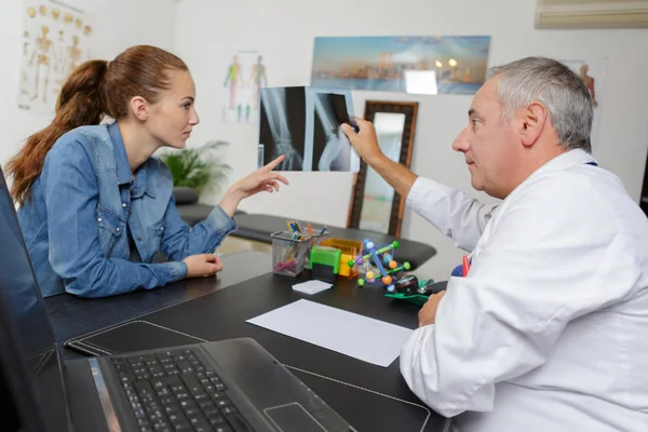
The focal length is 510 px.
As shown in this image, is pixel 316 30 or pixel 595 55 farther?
pixel 316 30

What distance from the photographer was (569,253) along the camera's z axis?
30.3 inches

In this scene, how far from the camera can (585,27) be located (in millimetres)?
3189

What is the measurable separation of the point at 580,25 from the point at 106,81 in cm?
290

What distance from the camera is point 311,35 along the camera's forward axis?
3990mm

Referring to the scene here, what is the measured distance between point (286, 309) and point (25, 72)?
3.11 m

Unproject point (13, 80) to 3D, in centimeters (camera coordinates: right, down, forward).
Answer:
(-200, -87, 329)

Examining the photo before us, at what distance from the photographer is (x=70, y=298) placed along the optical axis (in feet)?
3.77

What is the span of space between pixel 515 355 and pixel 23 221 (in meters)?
1.21

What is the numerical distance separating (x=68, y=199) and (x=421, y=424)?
932mm

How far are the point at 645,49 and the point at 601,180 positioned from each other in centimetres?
280

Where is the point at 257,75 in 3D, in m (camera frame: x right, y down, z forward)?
(-0.55, -1.17, 4.25)

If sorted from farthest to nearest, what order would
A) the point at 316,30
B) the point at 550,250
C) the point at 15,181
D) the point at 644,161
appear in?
the point at 316,30
the point at 644,161
the point at 15,181
the point at 550,250

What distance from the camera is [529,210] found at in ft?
2.68

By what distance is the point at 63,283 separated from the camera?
1.26m

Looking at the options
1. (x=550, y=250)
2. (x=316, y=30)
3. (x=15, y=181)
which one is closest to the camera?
(x=550, y=250)

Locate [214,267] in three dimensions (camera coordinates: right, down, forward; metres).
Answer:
(-0.30, 0.14, 1.40)

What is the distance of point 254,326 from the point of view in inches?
39.7

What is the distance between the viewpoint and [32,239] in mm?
1286

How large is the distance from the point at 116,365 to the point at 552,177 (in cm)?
75

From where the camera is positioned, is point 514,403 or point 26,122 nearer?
point 514,403

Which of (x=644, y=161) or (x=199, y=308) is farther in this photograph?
(x=644, y=161)

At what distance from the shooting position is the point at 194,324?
99cm
